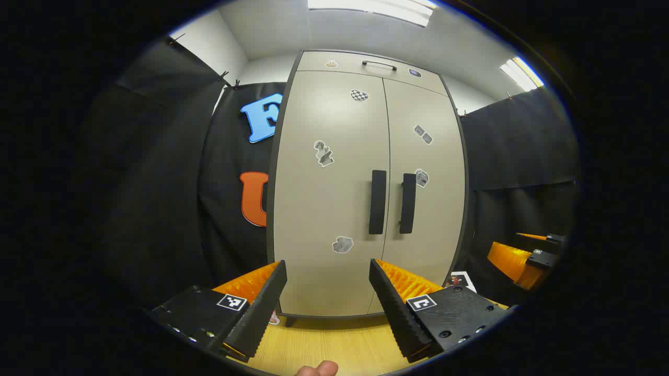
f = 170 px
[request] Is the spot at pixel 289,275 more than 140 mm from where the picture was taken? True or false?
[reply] True
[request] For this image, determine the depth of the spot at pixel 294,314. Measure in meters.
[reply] 0.332 m
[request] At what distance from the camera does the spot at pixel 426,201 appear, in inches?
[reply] 13.9 in
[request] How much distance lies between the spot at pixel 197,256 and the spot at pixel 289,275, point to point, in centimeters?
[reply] 68.6 cm
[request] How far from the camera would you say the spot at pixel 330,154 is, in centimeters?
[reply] 34.6 cm
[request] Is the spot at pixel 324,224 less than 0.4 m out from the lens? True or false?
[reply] True
